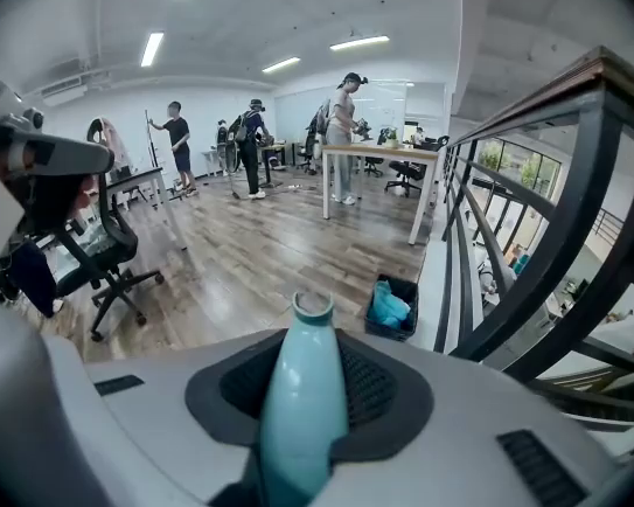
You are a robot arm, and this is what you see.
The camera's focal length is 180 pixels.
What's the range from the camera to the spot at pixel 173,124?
2135 millimeters
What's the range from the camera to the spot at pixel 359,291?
1070 millimeters
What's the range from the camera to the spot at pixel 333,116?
1661 millimeters
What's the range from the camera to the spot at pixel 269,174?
3169 millimeters
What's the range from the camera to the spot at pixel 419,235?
1610 millimeters
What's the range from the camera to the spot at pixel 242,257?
1354 millimeters
